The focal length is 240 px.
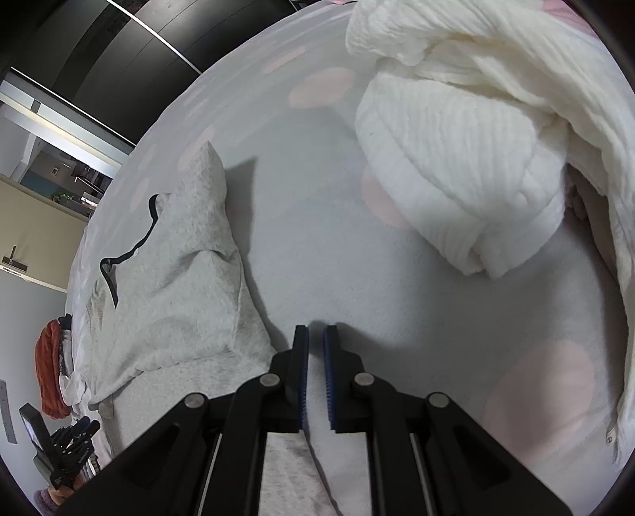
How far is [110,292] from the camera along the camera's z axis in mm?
263

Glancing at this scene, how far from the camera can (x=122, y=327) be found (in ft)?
0.713

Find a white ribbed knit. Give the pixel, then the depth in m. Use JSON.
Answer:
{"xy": [468, 159], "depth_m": 0.078}

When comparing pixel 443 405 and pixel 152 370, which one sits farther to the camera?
pixel 152 370

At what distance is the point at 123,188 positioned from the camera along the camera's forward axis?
424 mm

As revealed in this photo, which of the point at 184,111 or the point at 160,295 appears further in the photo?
the point at 184,111

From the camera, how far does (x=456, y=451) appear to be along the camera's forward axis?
0.043 metres

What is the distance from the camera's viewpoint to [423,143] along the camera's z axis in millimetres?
102

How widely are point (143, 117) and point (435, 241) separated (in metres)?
1.860

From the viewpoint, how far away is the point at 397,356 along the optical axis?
10.1 centimetres

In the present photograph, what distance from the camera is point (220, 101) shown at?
28.2 cm

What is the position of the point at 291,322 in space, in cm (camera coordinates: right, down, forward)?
(-1.5, 3.0, 12.8)

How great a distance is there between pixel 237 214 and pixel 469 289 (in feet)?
0.526

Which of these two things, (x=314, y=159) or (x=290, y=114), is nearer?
(x=314, y=159)

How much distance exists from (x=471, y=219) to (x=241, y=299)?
0.132 m

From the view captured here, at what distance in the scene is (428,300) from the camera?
102mm

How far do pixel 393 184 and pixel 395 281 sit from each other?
0.054m

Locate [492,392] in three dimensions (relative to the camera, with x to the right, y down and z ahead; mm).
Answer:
(77, 56, 76)
